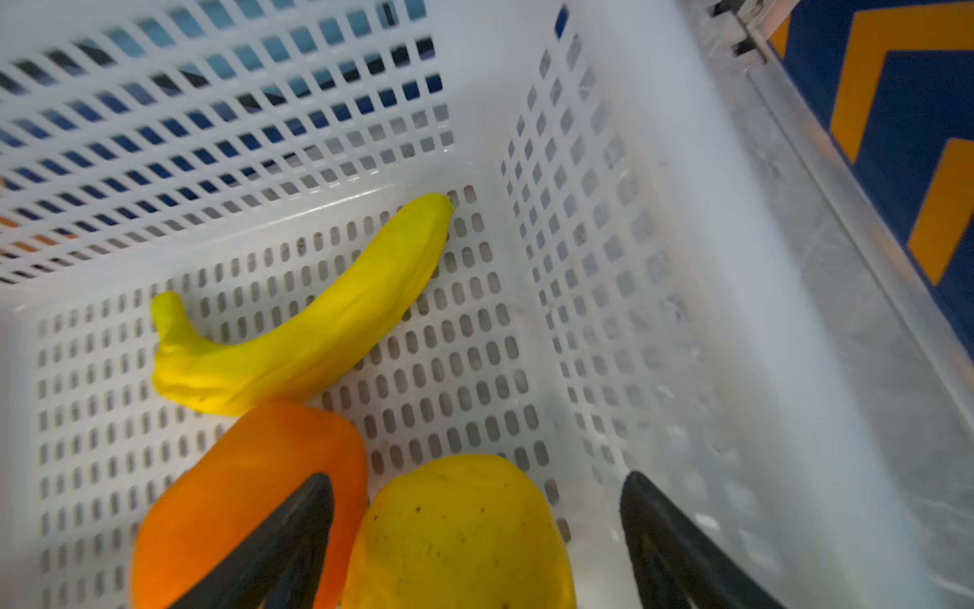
1. If a scanner read the photo column by column starting from the right, which would it reach first: the orange at (247, 491) or the yellow lemon?
The yellow lemon
2. Counting pixel rows from the top of the image, which of the yellow lemon or the yellow banana has the higher row index?
The yellow lemon
3. Someone sees this photo directly on a screen. Which half, left or right, should they look at to find the yellow banana?
Left
4. After rotating the image 360 degrees, is the yellow lemon on the right or left of the yellow banana?
Right
5. The orange at (247, 491) would vanish from the frame earliest under a pan in which direction, right or left?
Right
6. With y measured upward from the image's bottom edge, which of the yellow lemon or the yellow banana comes first when sorting by y descending?
The yellow banana
